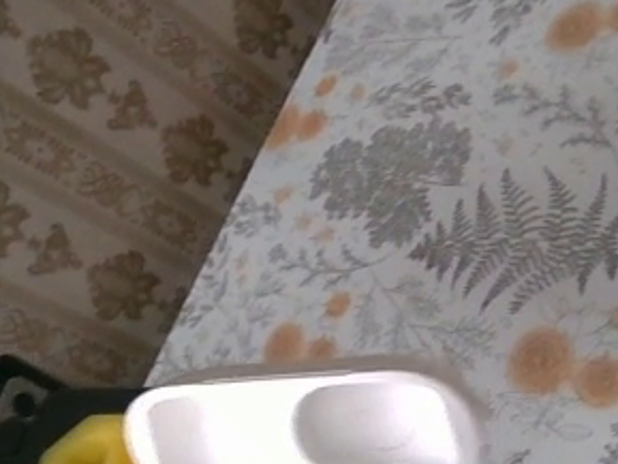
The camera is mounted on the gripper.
The distance from the camera to the point at (x=328, y=351) is 58.4 cm.
The distance from the camera to the point at (x=435, y=199) is 57.9 cm.
The distance from the camera to the point at (x=557, y=403) is 44.4 cm.
The distance from the camera to the point at (x=1, y=385) is 20.1 cm.
The distance from the camera to the point at (x=499, y=424) is 46.2 cm.
The distance from the camera to the point at (x=140, y=232) is 78.1 cm.
The point at (x=127, y=317) lies at roughly 78.6 cm from the camera.
